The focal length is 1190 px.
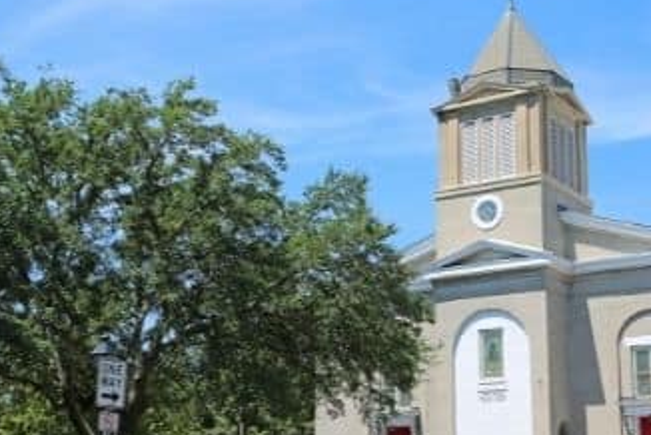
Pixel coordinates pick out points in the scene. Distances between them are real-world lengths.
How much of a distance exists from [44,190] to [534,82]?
73.8 ft

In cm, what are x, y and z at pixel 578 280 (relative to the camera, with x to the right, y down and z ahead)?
(875, 218, 4129)

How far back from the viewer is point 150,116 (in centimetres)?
2718

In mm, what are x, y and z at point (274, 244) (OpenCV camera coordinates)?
(-1178, 626, 27594)

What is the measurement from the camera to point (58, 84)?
91.3 feet

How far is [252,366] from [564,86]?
21596mm

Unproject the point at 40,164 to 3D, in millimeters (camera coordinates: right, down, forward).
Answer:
(-6294, -1166, 26470)

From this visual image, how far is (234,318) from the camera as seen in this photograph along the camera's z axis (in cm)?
2630

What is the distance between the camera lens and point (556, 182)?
141 ft

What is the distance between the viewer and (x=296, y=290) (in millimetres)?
27639

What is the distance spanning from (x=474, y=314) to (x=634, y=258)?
18.6ft

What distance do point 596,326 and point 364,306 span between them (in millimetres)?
14978

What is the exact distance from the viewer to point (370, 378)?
29.9 m

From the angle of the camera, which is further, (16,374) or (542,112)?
(542,112)

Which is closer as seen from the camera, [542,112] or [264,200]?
[264,200]

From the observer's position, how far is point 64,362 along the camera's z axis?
27128 mm

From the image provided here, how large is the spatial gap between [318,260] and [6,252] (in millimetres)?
10223

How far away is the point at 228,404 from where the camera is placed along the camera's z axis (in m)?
30.1

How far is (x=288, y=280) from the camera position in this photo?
27478mm

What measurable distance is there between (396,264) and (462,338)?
12.8 metres
